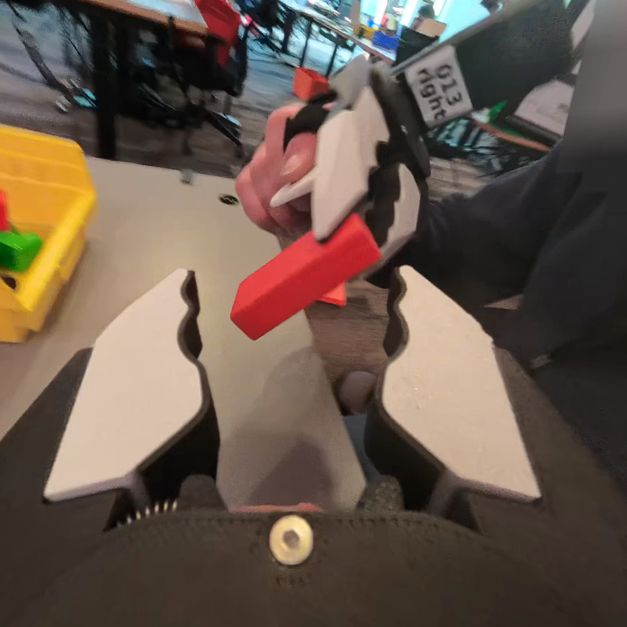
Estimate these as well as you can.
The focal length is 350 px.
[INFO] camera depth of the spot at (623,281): 29.2 centimetres
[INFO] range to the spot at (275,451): 31.2 centimetres
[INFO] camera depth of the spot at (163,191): 53.7 centimetres
